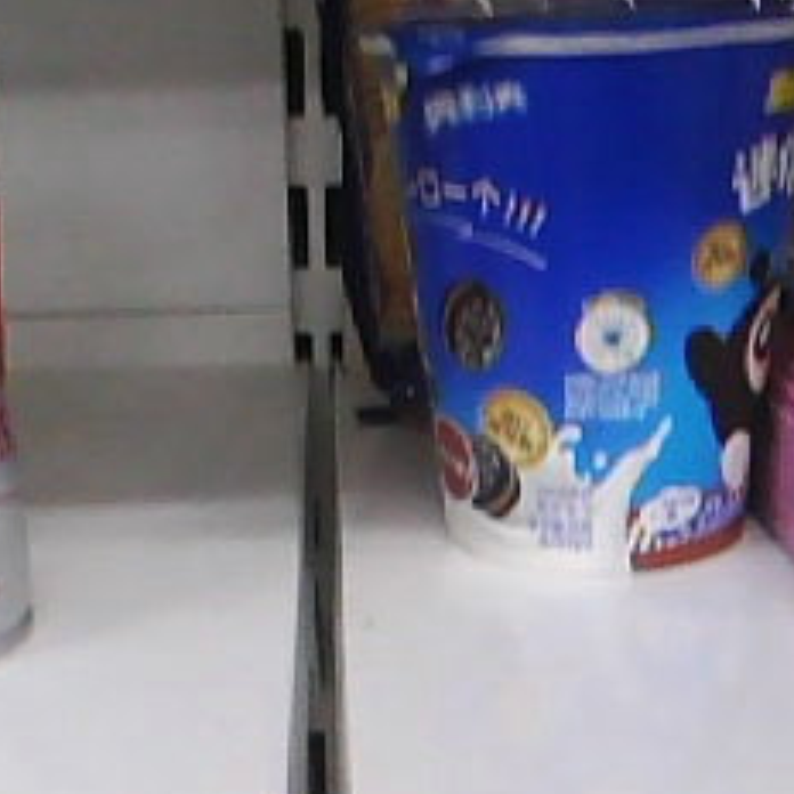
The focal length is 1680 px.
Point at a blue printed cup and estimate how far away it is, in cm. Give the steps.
Location: (604, 169)
Endpoints: (610, 20), (636, 567)
Size in the image = sqrt((636 - 610)**2 + (567 - 20)**2) = 548 px
Physical size ~ 11.1 cm
Depth = focal length * physical size / size in the image = 1680 * 11.1 / 548 = 34.0 cm
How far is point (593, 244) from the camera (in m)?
0.33
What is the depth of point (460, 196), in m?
0.34
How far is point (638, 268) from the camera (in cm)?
33.1
